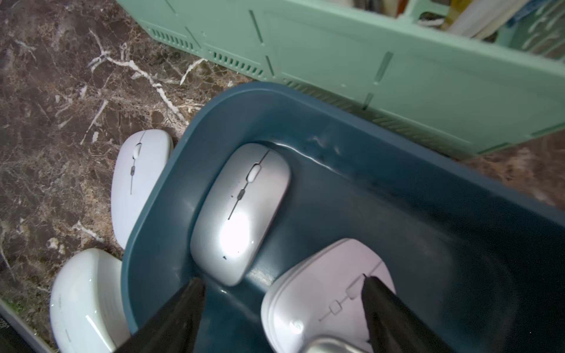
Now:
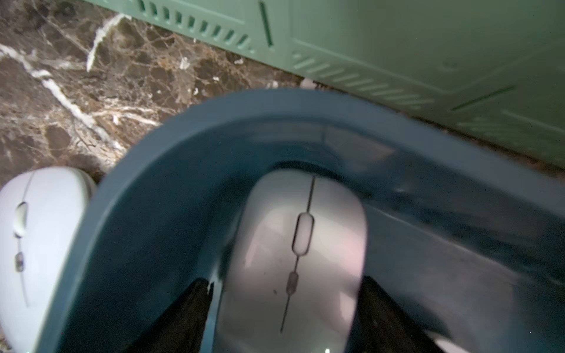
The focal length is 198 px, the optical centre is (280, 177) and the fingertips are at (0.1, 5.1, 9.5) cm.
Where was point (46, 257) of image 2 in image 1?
[145, 170]
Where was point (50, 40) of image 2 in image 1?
[165, 69]
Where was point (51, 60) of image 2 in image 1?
[163, 79]
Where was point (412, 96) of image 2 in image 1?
[342, 102]
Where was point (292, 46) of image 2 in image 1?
[282, 76]
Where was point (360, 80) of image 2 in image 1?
[317, 94]
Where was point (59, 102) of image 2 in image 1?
[162, 99]
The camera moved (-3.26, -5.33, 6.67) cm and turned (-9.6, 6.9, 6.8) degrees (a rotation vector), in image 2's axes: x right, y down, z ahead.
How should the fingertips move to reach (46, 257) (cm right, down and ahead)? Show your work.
In image 1: (145, 170)
Lens distortion: small
With the camera's turn undone = (145, 170) rotated by (9.6, -6.9, -6.8) degrees = (103, 154)
Disparity in y = 154 - 257 = -103 px
Pixels from centre = 154 - 177 = -23 px
Depth = (focal length * move down - pixels from centre * move ahead) / disparity = (198 * (-5.33) - (-23) * 6.67) / (-103) = (-1055.34 - (-153.41)) / (-103) = -901.93 / (-103) = 8.8 cm
Right of the camera ~ -10.5 cm
Down from the camera ~ 3.3 cm
Offset = (right, down, depth) - fingertips = (-10.5, 3.3, 8.8) - (0.1, 5.1, 9.5) = (-10.6, -1.8, -0.7) cm
Would closing now pinch that exact spot? no
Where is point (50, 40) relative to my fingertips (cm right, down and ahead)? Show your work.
In image 1: (165, 69)
Lens distortion: small
With the camera's turn undone = (165, 69) rotated by (9.6, -6.9, -6.8) degrees = (97, 28)
Disparity in x = 97 - 50 = 47 px
Pixels from centre = 97 - 280 = -183 px
Depth = (focal length * move right - pixels from centre * move ahead) / disparity = (198 * (-3.26) - (-183) * 6.67) / 47 = (-645.48 - (-1220.61)) / 47 = 575.13 / 47 = 12.2 cm
Right of the camera ~ -14.2 cm
Down from the camera ~ -7.9 cm
Offset = (right, down, depth) - fingertips = (-14.2, -7.9, 12.2) - (0.1, 5.1, 9.5) = (-14.3, -13.0, 2.7) cm
Would closing now pinch that exact spot? no
